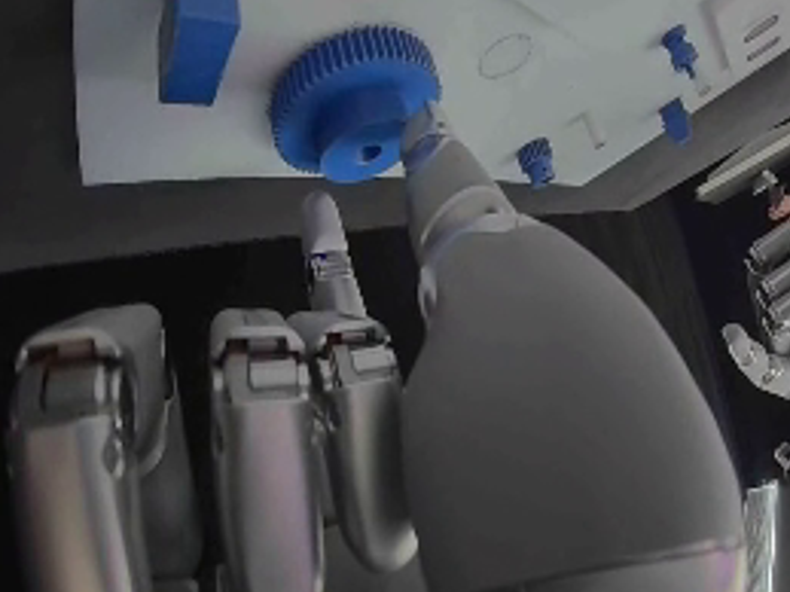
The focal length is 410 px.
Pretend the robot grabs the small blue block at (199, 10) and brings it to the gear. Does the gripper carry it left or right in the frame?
right

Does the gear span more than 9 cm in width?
no

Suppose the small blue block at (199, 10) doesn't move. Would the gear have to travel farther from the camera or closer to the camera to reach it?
closer

